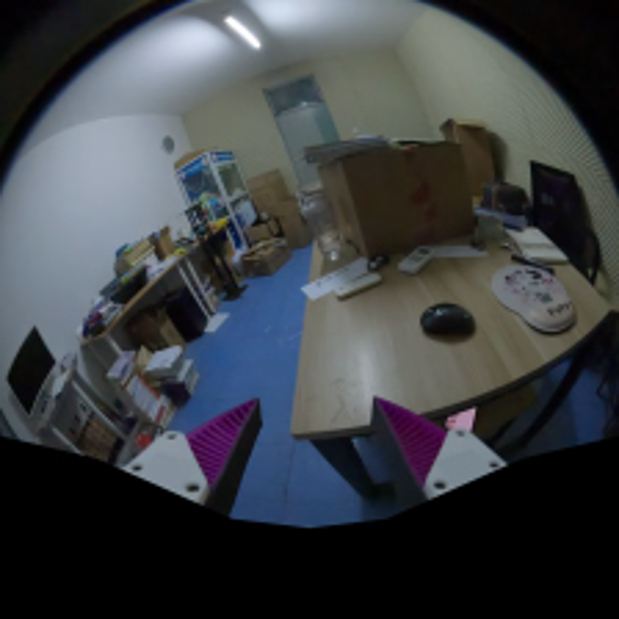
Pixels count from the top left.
Operator: Can the camera see the tabletop right now? (Y/N)
Robot: Y
Operator: Compute the depth of the spot at pixel (230, 241) in camera coordinates. A rough figure will do. Spell it out.
Robot: three hundred five centimetres
